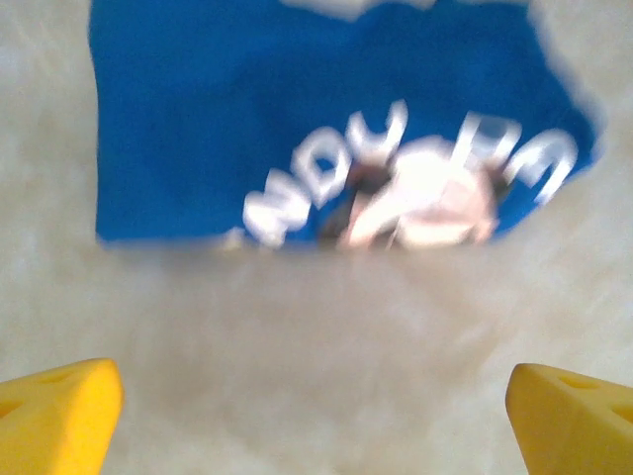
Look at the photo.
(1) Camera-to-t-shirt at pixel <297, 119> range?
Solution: Looks like 0.194 meters.
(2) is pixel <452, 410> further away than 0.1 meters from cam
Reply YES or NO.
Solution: YES
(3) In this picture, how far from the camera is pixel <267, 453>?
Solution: It's 0.163 meters away.
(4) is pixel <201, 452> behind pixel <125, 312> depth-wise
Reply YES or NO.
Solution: NO
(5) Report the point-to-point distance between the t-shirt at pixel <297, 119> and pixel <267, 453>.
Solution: That's roughly 0.154 meters.
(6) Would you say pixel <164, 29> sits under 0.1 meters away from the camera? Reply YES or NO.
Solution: NO
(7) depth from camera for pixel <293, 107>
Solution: I'd estimate 0.197 meters.
